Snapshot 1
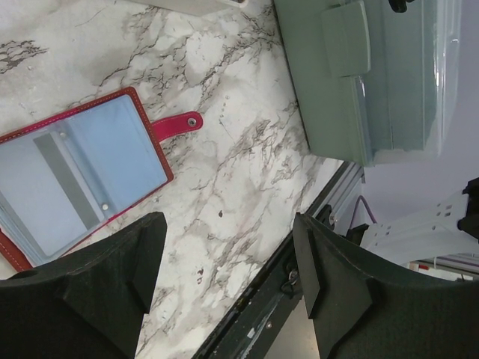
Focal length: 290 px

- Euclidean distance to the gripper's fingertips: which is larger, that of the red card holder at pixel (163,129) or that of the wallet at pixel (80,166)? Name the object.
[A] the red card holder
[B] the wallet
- [A] the red card holder
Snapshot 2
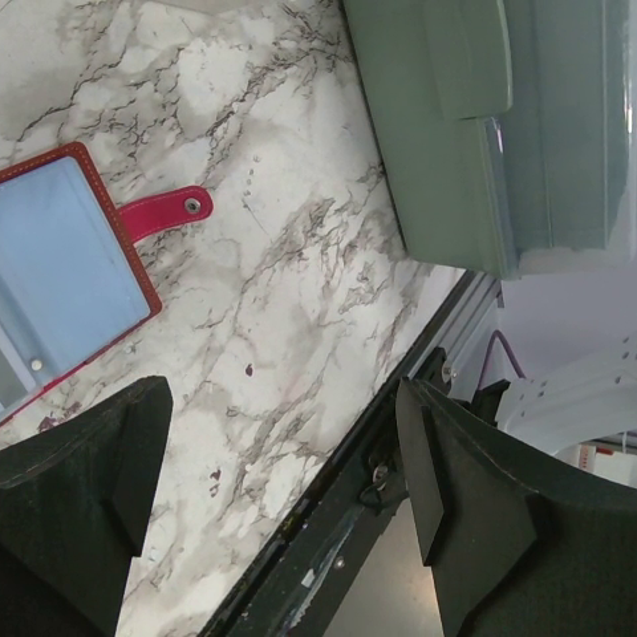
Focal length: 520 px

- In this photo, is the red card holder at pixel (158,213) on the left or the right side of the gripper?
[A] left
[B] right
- [A] left
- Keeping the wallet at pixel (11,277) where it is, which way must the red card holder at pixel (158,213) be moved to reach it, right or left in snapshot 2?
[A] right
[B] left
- [B] left
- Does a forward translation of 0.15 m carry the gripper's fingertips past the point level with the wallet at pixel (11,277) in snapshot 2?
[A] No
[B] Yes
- [B] Yes
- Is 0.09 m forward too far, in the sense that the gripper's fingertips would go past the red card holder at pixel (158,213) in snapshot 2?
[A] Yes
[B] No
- [B] No
